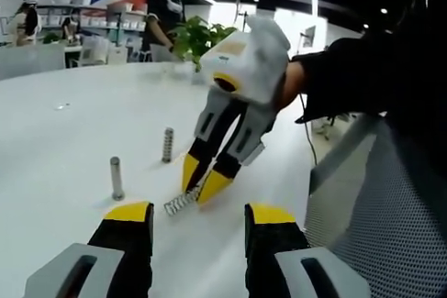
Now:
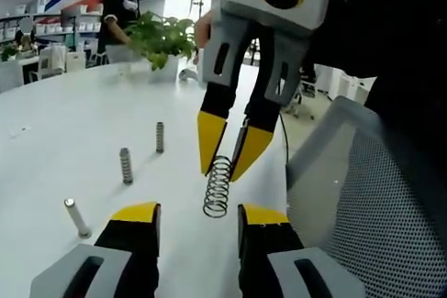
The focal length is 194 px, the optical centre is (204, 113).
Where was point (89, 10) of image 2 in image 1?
[134, 9]
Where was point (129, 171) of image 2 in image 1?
[170, 150]
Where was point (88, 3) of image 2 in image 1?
[134, 2]
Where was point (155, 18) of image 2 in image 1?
[202, 23]
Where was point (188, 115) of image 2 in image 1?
hidden
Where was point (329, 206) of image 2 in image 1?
[345, 207]
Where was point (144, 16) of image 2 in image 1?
[192, 20]
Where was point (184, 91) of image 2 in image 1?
hidden
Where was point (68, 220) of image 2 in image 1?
[103, 183]
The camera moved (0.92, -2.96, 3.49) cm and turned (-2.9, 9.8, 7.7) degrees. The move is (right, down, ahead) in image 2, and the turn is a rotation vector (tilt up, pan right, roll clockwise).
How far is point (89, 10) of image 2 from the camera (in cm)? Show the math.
Same point in image 1: (134, 9)
Lens distortion: too large to triangulate
Depth by eye ~ 405.2 cm
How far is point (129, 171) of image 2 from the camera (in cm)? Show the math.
Same point in image 1: (170, 150)
Lens distortion: too large to triangulate
Depth by eye ~ 25.6 cm
